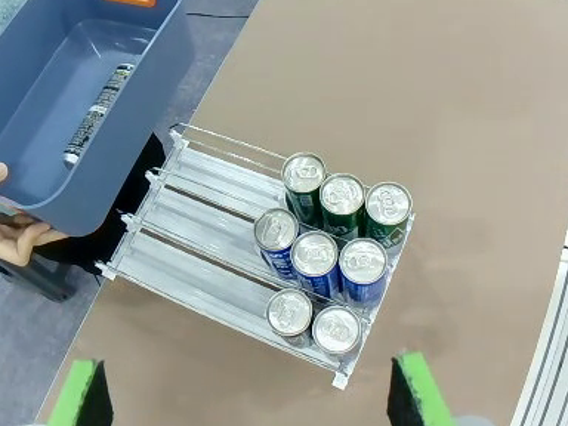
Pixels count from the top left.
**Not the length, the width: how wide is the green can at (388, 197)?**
roughly 5.0 centimeters

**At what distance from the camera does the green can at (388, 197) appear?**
roughly 57.9 centimeters

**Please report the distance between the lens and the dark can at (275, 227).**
roughly 59.3 centimeters

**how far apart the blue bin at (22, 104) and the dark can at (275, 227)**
roughly 33.5 centimeters

